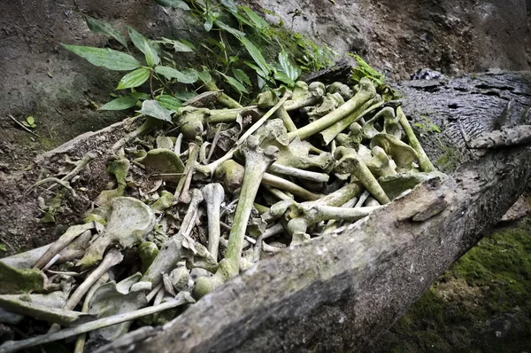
[INFO] true length of the green leaf at (105, 58) (m): 0.2
[INFO] the green leaf at (105, 58) distance from the long bone at (241, 215) (m): 0.6
[INFO] est. length of the long bone at (241, 215) (m): 0.4
